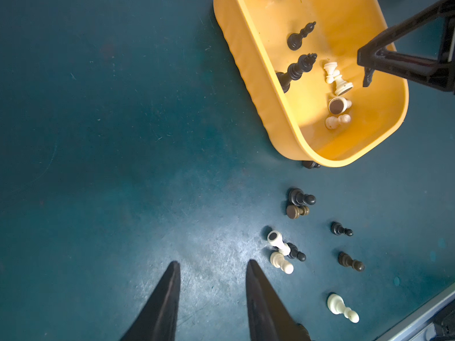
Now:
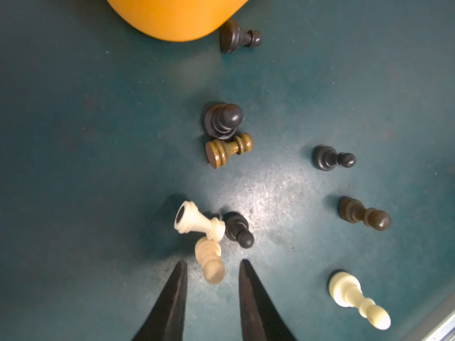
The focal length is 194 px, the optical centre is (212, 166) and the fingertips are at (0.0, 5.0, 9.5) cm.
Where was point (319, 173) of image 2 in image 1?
[332, 236]
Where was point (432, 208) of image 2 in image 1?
[382, 272]
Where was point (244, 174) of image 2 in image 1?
[300, 226]
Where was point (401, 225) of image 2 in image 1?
[366, 277]
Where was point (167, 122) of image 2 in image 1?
[272, 189]
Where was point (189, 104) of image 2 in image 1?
[283, 184]
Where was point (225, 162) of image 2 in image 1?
[297, 217]
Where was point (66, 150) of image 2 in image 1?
[229, 190]
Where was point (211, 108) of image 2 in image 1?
[295, 190]
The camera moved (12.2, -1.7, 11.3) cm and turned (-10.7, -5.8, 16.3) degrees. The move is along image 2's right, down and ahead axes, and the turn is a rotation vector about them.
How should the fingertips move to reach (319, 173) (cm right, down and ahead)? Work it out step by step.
In image 1: (332, 236)
Lens distortion: small
With the camera's turn undone = (332, 236) rotated by (10.7, 5.8, -16.3) degrees = (367, 161)
Disparity in x = 367 - 319 = 48 px
Pixels from centre = 367 - 212 = 155 px
Depth = (focal length × move right - pixels from centre × move ahead) / disparity = (194 × 12.2 - 155 × 11.3) / 48 = (2366.8 - 1751.5) / 48 = 615.3 / 48 = 12.8 cm
Right of the camera = (x - centre x) × depth / focal length = (319 - 212) × 12.8 / 194 = 7.1 cm
Down from the camera = (y - centre y) × depth / focal length = (173 - 166) × 12.8 / 194 = 0.5 cm
From the fingertips = (right, down, depth) - fingertips = (7.1, 0.5, 12.8) - (0.0, 5.0, 9.5) = (7.1, -4.5, 3.3) cm
If I closed now, would that point be between the fingertips? no
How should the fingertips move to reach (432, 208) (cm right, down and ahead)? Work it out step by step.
In image 1: (382, 272)
Lens distortion: small, but non-square pixels can throw off triangulation
Depth ≈ 14.8 cm
Right of the camera ≈ 16.8 cm
Down from the camera ≈ 3.0 cm
From the fingertips = (right, down, depth) - fingertips = (16.8, 3.0, 14.8) - (0.0, 5.0, 9.5) = (16.8, -2.0, 5.3) cm
If I closed now, would that point be between the fingertips? no
